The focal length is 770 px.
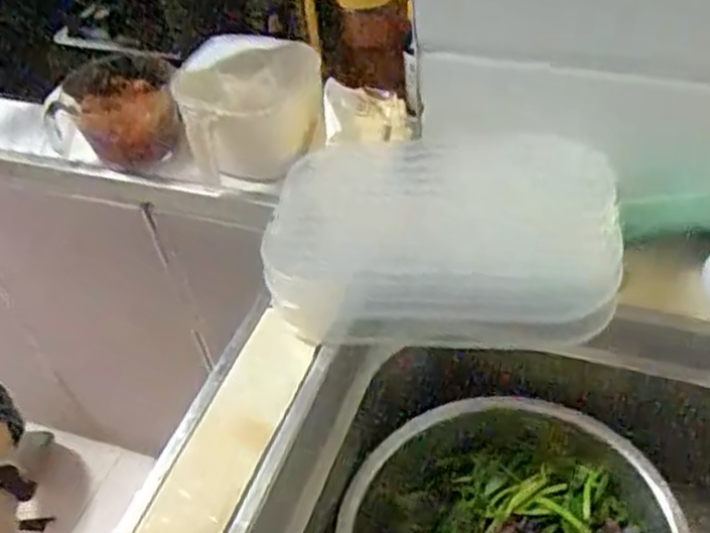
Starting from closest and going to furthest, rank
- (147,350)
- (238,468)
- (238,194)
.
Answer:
(238,468)
(238,194)
(147,350)

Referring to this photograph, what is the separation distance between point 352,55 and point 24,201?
0.805 metres

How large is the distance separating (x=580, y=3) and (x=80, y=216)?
0.987 meters

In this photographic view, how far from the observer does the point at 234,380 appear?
26.32 inches

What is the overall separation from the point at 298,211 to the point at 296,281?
84mm

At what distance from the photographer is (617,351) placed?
2.157 ft

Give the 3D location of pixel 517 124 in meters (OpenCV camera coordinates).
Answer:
(0.152, -0.133, 0.724)

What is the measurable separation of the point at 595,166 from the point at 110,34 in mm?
681

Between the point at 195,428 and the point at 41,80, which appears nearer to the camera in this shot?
the point at 195,428

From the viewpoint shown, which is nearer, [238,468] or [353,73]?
[238,468]

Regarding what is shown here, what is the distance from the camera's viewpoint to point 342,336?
651 mm

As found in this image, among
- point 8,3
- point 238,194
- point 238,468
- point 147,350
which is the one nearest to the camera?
point 238,468

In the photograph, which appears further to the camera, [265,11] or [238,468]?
[265,11]

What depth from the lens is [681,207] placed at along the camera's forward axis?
0.669 meters

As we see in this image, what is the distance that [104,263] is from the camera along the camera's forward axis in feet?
4.790

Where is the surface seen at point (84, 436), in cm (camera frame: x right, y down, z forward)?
(-53.6, 33.8, 155.3)

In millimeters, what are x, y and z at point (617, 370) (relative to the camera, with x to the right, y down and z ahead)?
(229, 90, 661)

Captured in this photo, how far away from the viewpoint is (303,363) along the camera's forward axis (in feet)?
2.173

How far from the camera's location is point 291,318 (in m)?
0.661

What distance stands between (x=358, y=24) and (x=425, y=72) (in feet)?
0.456

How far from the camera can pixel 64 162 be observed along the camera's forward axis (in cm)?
89.8

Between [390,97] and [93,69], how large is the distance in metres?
0.476

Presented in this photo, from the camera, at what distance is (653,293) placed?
25.78 inches
